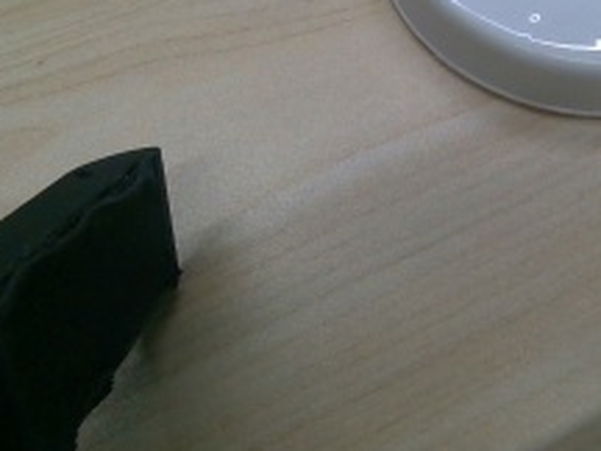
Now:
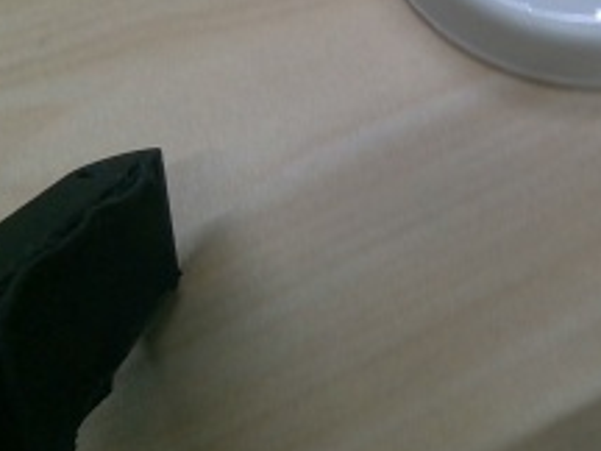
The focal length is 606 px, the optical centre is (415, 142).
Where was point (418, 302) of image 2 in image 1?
[413, 334]
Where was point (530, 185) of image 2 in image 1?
[528, 215]
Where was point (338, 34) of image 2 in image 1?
[337, 59]
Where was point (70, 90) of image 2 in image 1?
[67, 111]
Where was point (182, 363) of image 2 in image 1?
[169, 393]
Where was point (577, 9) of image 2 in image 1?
[578, 39]
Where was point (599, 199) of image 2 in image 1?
[599, 231]
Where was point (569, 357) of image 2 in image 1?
[566, 395]
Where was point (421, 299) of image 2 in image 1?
[415, 331]
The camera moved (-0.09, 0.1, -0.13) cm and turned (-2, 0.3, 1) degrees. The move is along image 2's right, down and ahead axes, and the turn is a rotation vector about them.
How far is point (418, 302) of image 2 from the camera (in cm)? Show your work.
Match in image 1: (413, 334)
Lens distortion: small
With the camera's turn undone = (413, 334) rotated by (2, -0.3, -1) degrees = (413, 311)
Disparity in y = 311 - 302 = 9 px, too small to triangulate
Depth by eye: about 9.6 cm
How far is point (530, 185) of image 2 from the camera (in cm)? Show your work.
Match in image 1: (528, 215)
Lens distortion: small
With the camera's turn undone = (528, 215) rotated by (2, -0.3, -1) degrees = (525, 192)
Disparity in y = 192 - 185 = 7 px, too small to triangulate
Depth by eye: about 10.4 cm
